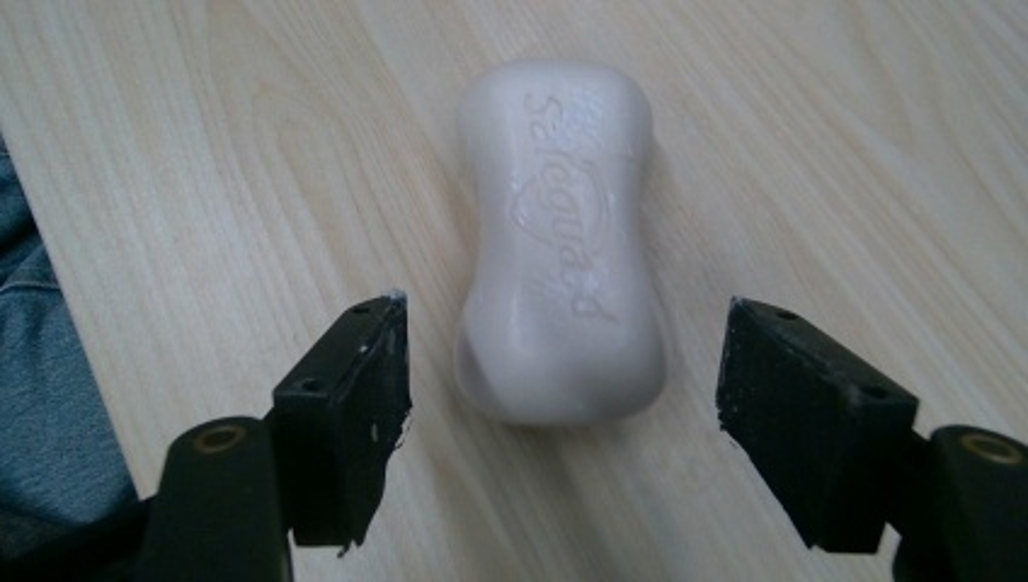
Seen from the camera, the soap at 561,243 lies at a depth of 120mm.
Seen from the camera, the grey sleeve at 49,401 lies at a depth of 211mm.
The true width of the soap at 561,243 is 39mm.
